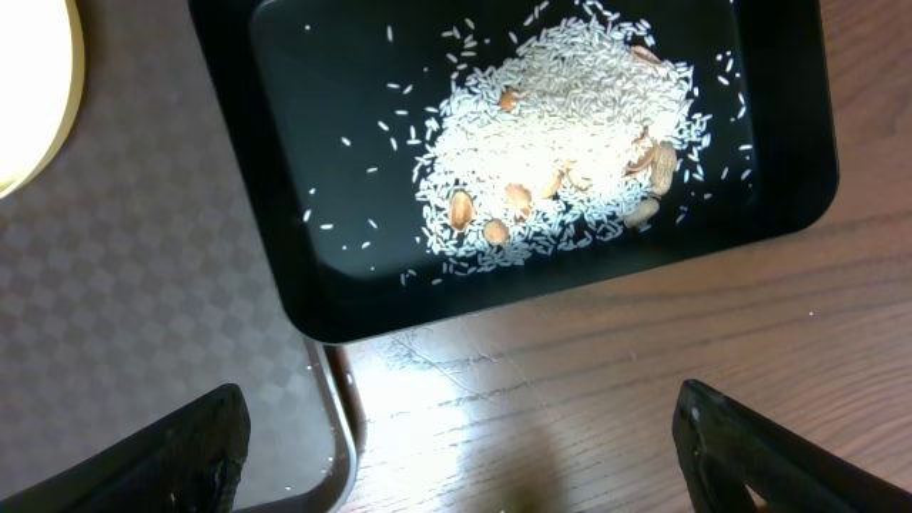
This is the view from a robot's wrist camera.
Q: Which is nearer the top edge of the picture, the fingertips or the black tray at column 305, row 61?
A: the black tray at column 305, row 61
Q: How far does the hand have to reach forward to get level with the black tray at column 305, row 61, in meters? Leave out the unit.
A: 0.188
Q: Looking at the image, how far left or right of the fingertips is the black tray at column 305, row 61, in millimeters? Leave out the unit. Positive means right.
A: -78
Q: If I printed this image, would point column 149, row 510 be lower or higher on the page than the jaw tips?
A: lower
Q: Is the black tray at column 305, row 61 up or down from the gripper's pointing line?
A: up
